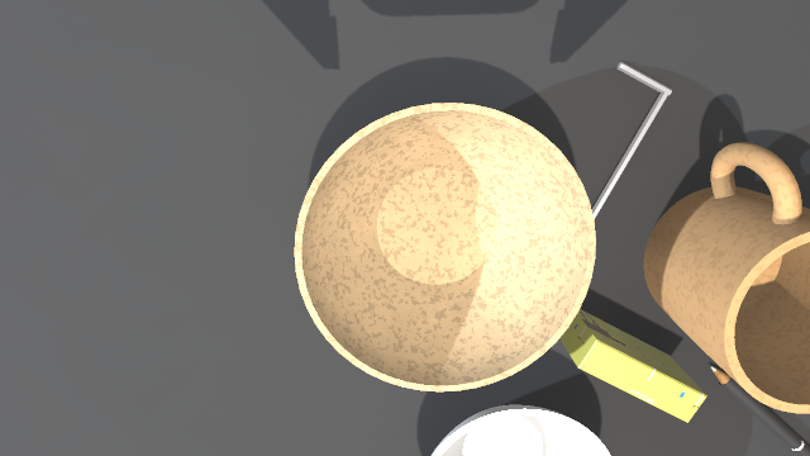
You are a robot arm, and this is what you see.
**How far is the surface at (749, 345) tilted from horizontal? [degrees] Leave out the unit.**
89

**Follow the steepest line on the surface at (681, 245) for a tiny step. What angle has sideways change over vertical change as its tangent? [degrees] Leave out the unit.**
1

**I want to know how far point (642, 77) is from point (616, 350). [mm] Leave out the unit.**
130

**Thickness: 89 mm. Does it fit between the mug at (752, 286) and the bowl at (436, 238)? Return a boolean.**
false

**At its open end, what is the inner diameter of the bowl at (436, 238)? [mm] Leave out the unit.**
124

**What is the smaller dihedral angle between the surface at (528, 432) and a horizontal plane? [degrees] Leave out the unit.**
1

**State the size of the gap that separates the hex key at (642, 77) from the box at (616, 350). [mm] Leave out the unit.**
40

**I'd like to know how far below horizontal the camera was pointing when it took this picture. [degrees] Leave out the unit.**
75

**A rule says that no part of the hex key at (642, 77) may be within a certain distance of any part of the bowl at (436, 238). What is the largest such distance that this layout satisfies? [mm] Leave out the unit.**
32

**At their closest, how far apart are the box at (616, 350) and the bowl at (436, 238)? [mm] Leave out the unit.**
20

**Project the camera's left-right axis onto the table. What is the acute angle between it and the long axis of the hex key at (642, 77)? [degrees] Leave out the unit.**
63

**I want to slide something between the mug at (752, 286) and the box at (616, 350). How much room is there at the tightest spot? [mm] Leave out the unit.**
18

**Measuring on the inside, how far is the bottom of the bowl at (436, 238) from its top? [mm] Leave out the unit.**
47

